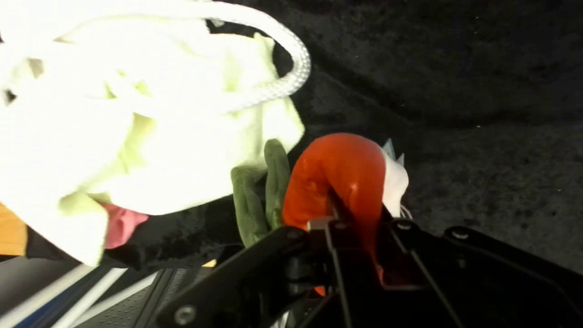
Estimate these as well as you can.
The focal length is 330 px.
Could you estimate how far the bunched white cloths located at (173, 150) is from the camera? A rough figure will do. Answer: Approximately 27 cm
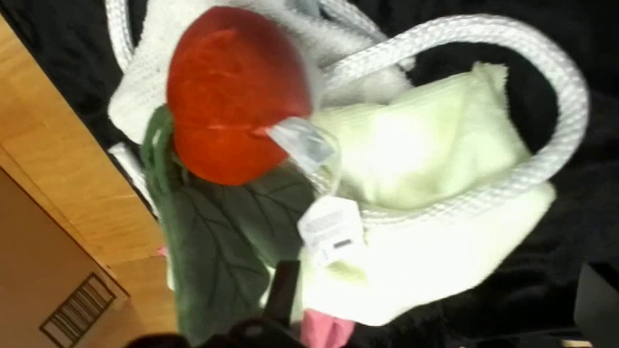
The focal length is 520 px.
Could you estimate how far the red ball located at (233, 93) is from the camera? A rough figure will do. Answer: Approximately 22 cm
